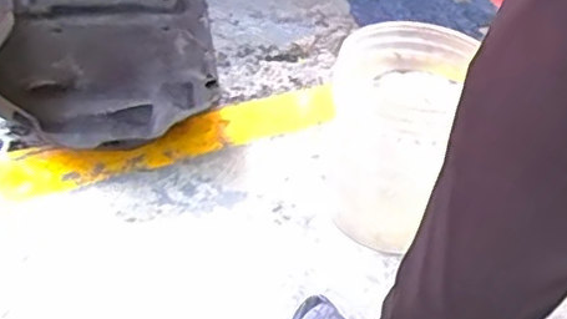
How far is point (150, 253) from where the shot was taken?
1.389m

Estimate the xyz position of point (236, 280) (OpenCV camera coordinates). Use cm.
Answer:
(-9.1, 23.2, 136.1)

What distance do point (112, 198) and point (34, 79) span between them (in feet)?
1.551

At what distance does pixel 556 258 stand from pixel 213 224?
1.039 meters

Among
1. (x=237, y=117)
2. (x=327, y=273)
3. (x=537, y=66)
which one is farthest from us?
(x=237, y=117)

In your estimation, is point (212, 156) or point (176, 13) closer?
point (212, 156)

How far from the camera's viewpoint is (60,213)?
1.426 meters

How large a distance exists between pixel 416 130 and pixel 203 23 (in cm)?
109.4

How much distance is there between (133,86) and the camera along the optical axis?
1.782 metres

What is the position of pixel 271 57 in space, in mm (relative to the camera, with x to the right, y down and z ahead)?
(-36, -291, 2000)

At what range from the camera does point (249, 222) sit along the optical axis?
4.879 feet

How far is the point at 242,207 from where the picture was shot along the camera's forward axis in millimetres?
1512

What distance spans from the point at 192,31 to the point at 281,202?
758 millimetres

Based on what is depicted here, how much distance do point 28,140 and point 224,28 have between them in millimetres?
756

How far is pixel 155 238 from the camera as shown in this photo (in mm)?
1420

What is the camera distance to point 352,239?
4.698ft

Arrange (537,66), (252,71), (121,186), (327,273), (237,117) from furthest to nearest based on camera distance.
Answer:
(252,71)
(237,117)
(121,186)
(327,273)
(537,66)

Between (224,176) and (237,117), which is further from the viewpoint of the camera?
(237,117)

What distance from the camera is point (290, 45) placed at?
2056 mm

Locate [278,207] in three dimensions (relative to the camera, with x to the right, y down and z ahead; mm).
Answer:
(-11, 102, 1508)

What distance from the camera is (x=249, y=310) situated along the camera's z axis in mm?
1307

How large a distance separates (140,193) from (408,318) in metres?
1.061
